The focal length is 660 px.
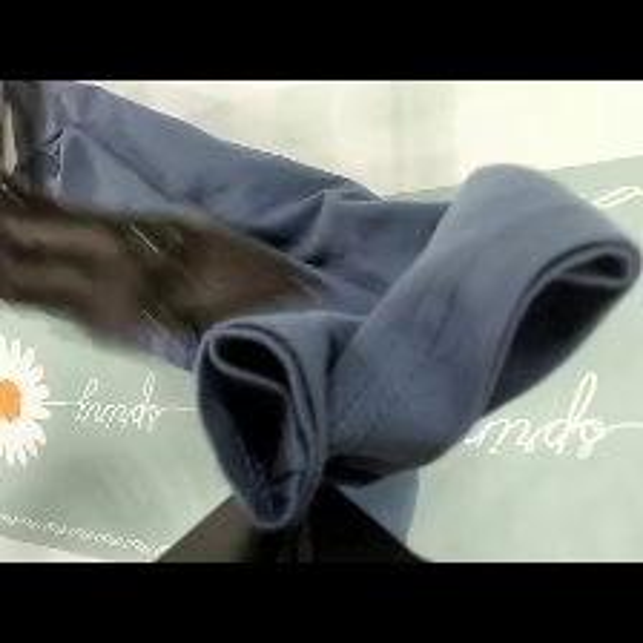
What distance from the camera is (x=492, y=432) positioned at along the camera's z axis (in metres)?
0.38

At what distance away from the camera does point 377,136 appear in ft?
1.30

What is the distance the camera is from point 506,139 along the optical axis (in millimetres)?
358

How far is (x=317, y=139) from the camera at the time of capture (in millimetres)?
416

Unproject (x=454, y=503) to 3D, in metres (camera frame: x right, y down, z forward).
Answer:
(0.104, 0.087, 0.390)

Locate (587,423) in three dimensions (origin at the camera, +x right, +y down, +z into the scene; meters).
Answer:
(0.162, 0.035, 0.347)

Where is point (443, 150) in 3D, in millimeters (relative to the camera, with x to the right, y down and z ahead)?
(94, -118, 376)

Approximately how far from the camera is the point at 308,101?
1.365ft

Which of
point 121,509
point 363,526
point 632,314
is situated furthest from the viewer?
point 121,509

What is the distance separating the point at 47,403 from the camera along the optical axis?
1.895ft

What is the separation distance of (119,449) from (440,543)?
0.879 ft

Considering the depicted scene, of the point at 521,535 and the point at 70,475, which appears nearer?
the point at 521,535

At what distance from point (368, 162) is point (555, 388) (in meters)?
0.17

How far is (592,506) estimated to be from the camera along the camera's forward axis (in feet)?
1.15

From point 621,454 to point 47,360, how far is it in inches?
17.56

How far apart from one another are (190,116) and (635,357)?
0.33 metres

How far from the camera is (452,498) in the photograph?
391 millimetres

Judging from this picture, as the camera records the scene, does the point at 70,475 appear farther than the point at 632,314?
Yes

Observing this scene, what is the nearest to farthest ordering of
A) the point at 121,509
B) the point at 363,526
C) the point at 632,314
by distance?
the point at 363,526 → the point at 632,314 → the point at 121,509

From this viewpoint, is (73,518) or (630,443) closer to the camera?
(630,443)

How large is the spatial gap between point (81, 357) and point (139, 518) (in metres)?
0.14

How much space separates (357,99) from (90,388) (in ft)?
1.02

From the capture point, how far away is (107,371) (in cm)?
53.4
